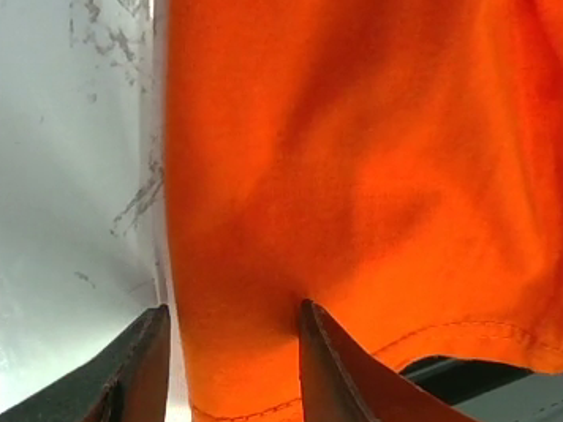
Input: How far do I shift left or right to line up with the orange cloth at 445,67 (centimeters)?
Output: 4.4 cm to the right
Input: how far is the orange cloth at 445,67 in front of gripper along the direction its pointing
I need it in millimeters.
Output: 28 mm
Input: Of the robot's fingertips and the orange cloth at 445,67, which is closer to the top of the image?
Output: the orange cloth at 445,67
